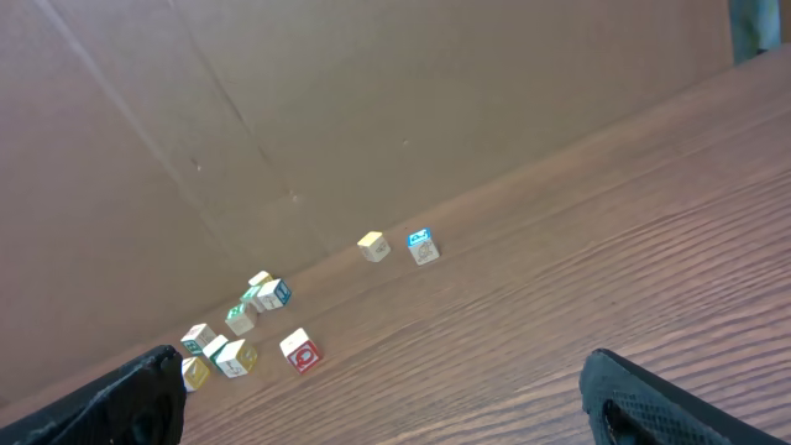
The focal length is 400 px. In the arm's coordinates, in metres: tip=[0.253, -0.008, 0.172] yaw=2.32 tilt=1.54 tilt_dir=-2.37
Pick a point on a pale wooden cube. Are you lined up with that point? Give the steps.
Pale wooden cube: pixel (237, 357)
Where the gripper would land, going straight down: below the image
Error right in the image ≈ -0.287 m
Error up in the image ≈ 0.275 m
Image right, in the arm's axes = (cos(yaw), sin(yaw)) = (cos(2.32), sin(2.32)) = (-0.681, 0.732)
Image up, in the arm's axes = (-sin(yaw), cos(yaw)) = (-0.732, -0.681)
Move = error right × image right + error up × image up = -0.287 × (-0.681, 0.732) + 0.275 × (-0.732, -0.681) = (-0.006, -0.397) m
Goal = tip + move = (0.253, -0.008) + (-0.006, -0.397) = (0.247, -0.405) m
Distance to move = √((-0.006)² + (-0.397)²) = 0.397 m
Lined up (within 0.02 m)? 0.397 ≥ 0.02, so no
